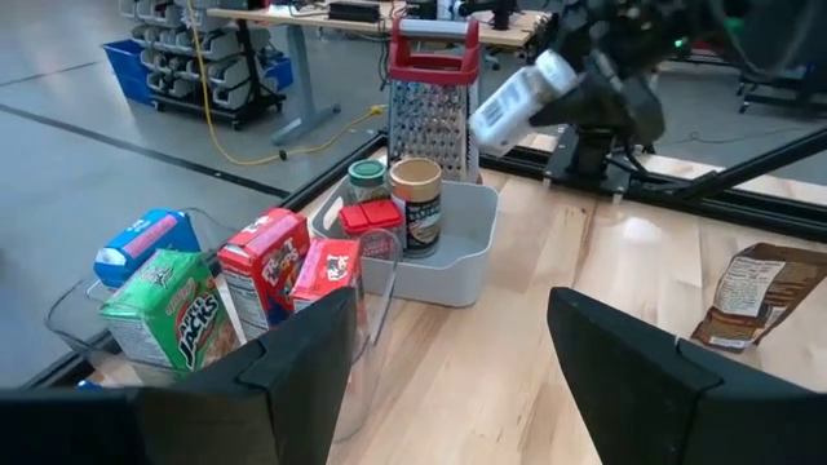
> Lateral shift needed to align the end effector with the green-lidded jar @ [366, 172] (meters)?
left by 0.070
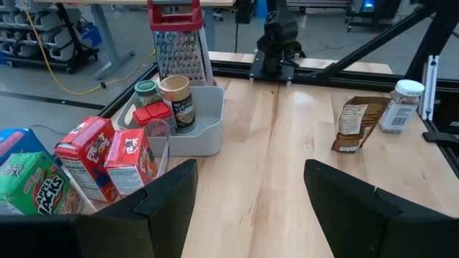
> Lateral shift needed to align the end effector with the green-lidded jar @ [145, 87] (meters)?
left by 0.182
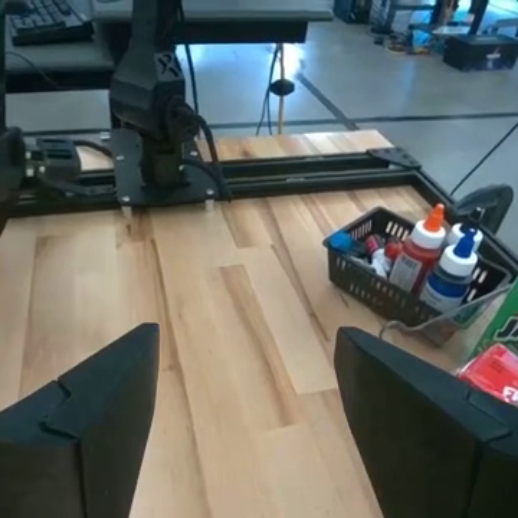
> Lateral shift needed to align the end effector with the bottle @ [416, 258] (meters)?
right by 0.180
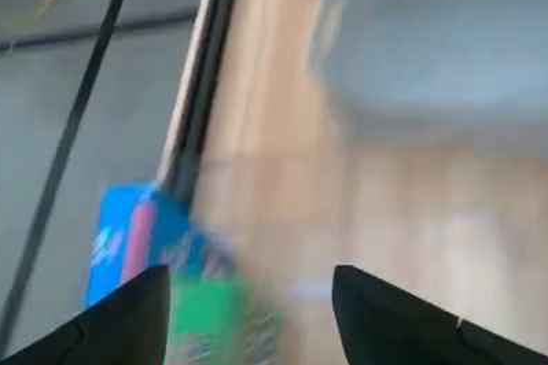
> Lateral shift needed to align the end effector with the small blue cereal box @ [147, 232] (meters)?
left by 0.043
